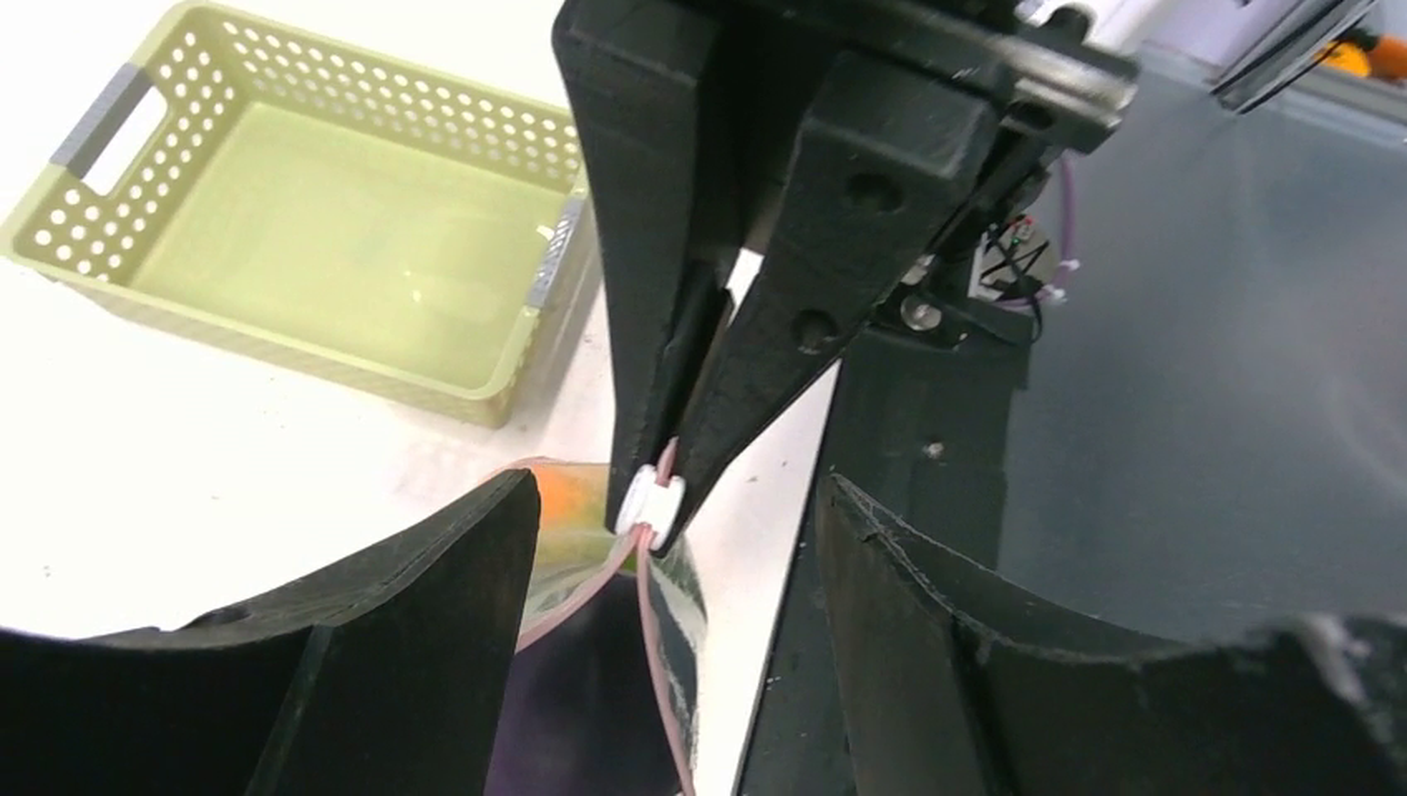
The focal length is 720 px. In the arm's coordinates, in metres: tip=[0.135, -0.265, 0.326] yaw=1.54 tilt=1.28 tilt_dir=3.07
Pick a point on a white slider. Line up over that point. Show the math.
White slider: at (652, 504)
Where the gripper would land: (674, 488)
Offset right in the image ≈ -0.004 m
Offset up in the image ≈ -0.003 m
Image right, in the arm's axes = (cos(yaw), sin(yaw)) = (cos(1.54), sin(1.54)) = (0.031, 1.000)
Image up, in the arm's axes = (-sin(yaw), cos(yaw)) = (-1.000, 0.031)
Move = offset right × image right + offset up × image up = -0.004 × (0.031, 1.000) + (-0.003) × (-1.000, 0.031) = (0.003, -0.004) m
Target = tip + move = (0.135, -0.265) + (0.003, -0.004) = (0.138, -0.269) m
Length of the move = √(0.003² + (-0.004)²) = 0.005 m
Lined up already (within 0.02 m)? 0.005 < 0.02, so yes
